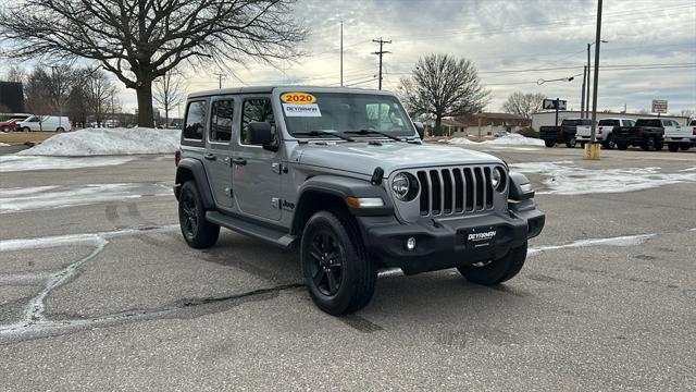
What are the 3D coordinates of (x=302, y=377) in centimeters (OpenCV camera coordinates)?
(-28, 111, 340)

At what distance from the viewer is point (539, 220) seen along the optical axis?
4.79 m

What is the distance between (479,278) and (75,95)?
77.9 meters

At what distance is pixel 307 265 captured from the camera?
4707 mm

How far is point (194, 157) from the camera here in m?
6.86

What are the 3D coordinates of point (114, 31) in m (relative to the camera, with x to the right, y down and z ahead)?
(-11.63, -8.21, 27.72)

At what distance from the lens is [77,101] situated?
74875mm

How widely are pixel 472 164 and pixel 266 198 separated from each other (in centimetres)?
204

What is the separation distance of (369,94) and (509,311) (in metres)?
2.61

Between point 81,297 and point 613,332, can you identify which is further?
point 81,297

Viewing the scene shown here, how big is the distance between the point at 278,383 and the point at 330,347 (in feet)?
1.99

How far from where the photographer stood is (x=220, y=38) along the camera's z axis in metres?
29.2

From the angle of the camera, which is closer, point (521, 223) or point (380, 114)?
point (521, 223)

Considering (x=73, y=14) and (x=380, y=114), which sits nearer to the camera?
(x=380, y=114)

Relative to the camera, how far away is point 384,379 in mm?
3371

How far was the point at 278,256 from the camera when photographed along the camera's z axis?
256 inches

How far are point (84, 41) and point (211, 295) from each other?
86.2ft

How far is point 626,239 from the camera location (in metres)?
7.65

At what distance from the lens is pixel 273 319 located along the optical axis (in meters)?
4.41

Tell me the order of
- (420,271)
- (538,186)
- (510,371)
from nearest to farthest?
(510,371), (420,271), (538,186)

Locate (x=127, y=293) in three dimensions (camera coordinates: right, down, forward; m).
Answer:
(-2.01, 0.89, 5.08)

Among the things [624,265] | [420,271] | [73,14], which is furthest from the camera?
[73,14]

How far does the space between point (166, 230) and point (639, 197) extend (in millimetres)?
9655
